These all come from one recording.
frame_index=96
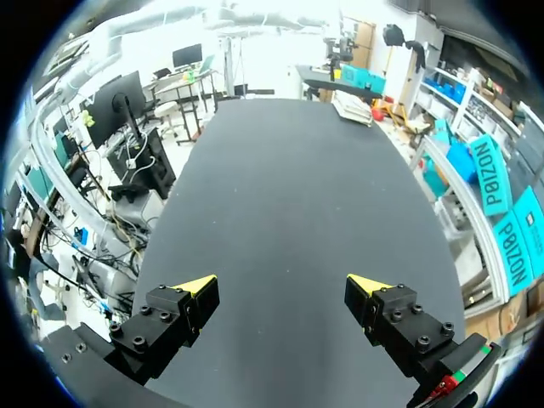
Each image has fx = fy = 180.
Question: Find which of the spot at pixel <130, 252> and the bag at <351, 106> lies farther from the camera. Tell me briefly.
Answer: My answer is the spot at pixel <130, 252>.

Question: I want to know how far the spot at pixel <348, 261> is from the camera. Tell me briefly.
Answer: Close to 292 mm.

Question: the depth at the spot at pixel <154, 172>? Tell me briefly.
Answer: Its depth is about 1086 mm.

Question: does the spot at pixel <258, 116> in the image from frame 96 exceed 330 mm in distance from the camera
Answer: Yep

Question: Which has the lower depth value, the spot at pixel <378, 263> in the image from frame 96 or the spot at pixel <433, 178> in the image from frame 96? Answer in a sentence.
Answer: The spot at pixel <378, 263> in the image from frame 96 is closer.

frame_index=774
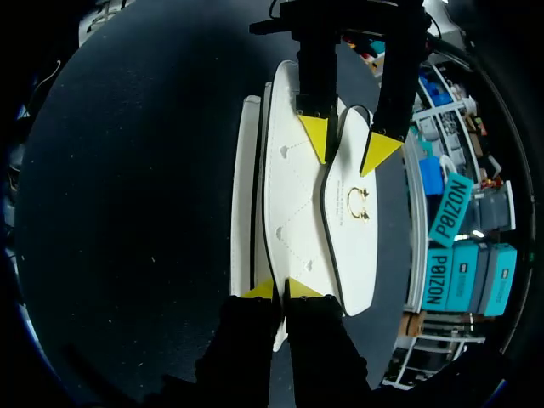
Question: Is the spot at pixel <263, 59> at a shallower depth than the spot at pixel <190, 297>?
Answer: Nope

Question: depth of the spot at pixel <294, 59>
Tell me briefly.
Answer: Approximately 194 mm.

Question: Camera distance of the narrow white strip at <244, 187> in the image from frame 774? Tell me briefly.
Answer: Maybe 134 mm.

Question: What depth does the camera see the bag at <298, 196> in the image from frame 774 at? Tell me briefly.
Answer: About 114 mm.

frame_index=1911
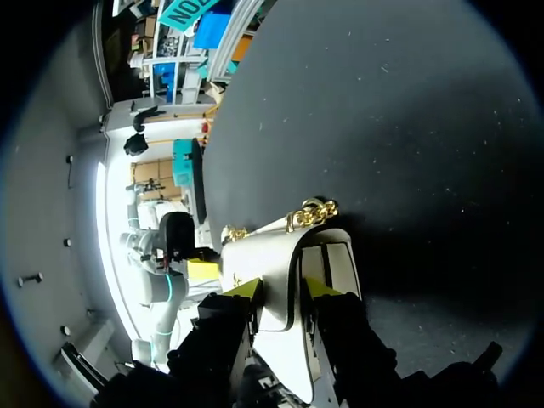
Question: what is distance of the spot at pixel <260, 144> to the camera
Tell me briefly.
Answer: 215 mm or so.

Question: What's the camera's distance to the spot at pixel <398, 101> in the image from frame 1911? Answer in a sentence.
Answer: The camera is 69 mm from the spot at pixel <398, 101> in the image from frame 1911.

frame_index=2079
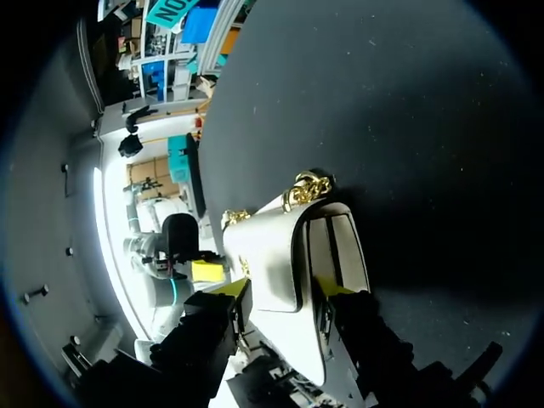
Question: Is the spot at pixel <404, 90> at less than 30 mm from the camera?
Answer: Nope

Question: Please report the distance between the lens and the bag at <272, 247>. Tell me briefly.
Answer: Approximately 105 mm.

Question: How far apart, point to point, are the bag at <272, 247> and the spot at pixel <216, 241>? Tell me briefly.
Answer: 615 mm or so.

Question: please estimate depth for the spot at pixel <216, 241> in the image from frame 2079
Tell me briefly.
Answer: Its depth is about 660 mm.

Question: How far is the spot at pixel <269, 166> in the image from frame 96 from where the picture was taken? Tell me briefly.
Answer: Looks like 427 mm.

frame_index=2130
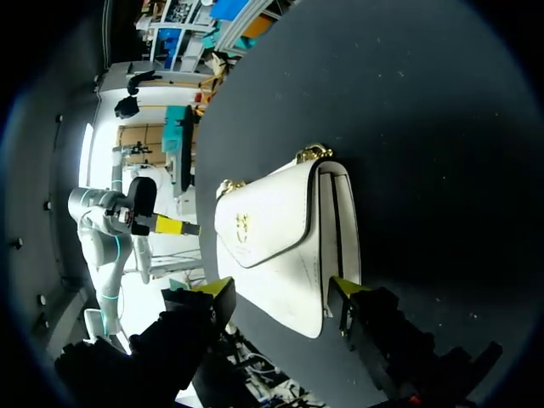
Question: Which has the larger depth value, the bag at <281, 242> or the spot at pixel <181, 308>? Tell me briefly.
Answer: Looks like the bag at <281, 242>.

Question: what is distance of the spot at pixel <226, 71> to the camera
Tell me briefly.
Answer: That's 1939 mm.

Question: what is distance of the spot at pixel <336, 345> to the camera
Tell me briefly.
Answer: I'd estimate 159 mm.

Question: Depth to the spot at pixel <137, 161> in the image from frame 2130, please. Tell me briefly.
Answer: Depth: 1541 mm.

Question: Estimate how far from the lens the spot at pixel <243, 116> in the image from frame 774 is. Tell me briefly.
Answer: Roughly 139 mm.

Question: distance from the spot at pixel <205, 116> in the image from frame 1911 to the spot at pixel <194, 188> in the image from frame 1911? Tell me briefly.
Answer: It's about 2441 mm.

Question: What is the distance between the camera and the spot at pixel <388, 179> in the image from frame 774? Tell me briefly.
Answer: It's about 318 mm away.

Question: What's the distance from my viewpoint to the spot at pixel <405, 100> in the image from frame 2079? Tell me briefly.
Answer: 64 mm.

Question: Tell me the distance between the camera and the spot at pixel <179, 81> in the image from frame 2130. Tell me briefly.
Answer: Roughly 2215 mm.

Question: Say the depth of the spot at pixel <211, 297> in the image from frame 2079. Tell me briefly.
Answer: 76 mm.

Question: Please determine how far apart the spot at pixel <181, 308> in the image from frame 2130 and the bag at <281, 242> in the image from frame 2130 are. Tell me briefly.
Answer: About 84 mm.

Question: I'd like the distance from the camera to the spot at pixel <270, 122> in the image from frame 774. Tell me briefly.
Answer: It's about 101 mm away.

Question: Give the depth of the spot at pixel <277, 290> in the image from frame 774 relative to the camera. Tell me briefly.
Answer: It's about 95 mm away.

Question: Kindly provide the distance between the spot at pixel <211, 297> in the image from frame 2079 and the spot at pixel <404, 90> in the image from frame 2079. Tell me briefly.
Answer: Around 145 mm.

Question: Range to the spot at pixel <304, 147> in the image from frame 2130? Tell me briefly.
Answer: It's roughly 181 mm from the lens.

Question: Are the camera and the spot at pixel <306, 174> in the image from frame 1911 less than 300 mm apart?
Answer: Yep

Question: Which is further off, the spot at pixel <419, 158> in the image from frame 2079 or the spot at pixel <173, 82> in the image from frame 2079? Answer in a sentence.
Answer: It's the spot at pixel <173, 82> in the image from frame 2079.

